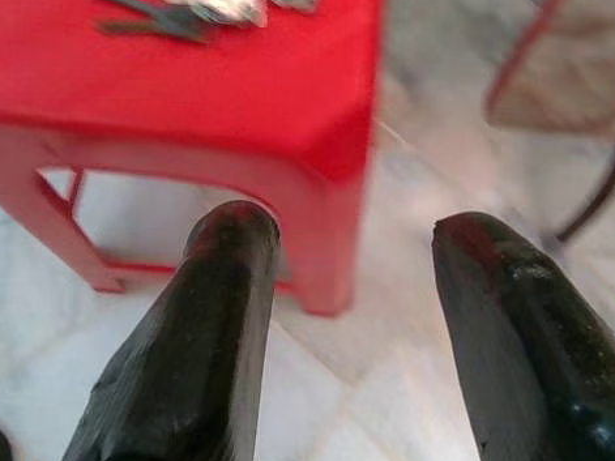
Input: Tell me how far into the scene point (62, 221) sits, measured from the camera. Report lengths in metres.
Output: 0.428 metres or so.
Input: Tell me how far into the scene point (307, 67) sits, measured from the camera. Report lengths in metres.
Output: 0.274 metres or so.
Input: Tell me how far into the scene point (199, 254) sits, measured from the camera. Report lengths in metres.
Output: 0.075 metres or so.
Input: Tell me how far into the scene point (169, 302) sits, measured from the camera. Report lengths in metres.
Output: 0.066 metres or so.
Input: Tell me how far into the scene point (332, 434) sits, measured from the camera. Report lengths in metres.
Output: 0.654 metres or so.
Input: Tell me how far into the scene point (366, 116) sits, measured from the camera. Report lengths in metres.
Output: 0.277 metres or so.
